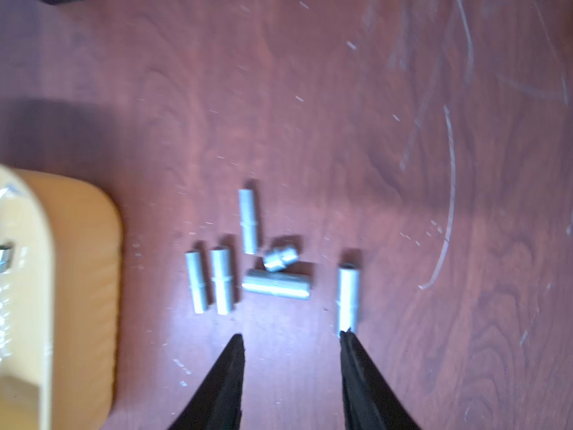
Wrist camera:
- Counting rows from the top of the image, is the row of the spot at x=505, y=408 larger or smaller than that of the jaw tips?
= larger
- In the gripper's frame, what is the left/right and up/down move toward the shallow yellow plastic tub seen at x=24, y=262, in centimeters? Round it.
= 26 to the left; 5 down
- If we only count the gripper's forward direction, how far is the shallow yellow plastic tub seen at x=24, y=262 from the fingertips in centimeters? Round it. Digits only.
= 12
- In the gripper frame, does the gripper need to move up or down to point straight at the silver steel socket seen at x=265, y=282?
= down
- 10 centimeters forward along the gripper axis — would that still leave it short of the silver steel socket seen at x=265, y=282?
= no
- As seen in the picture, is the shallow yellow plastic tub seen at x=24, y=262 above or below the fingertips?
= above
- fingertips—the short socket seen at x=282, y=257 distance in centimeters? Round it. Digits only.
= 8
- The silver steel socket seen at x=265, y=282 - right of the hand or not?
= no
